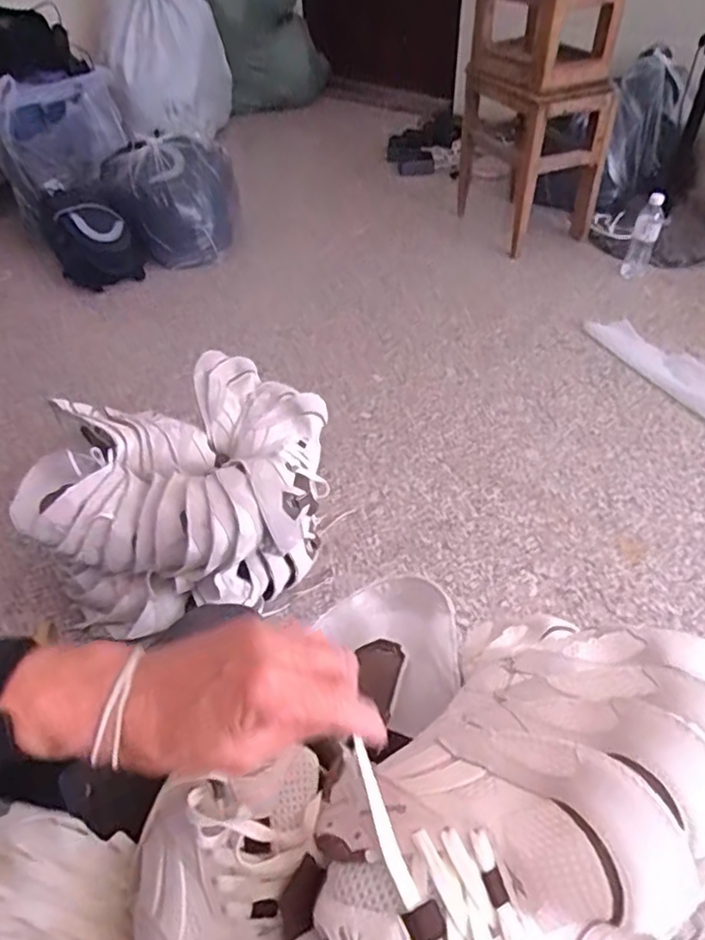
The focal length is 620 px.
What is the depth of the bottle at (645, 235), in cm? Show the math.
Edges: (660, 192), (627, 278)
Physical size ≈ 23.5 cm
Apparent size = √((660 - 627)² + (278 - 192)²) = 92 px
Distance = focal length · physical size / apparent size = 620 · 23.5 / 92 = 158.4 cm
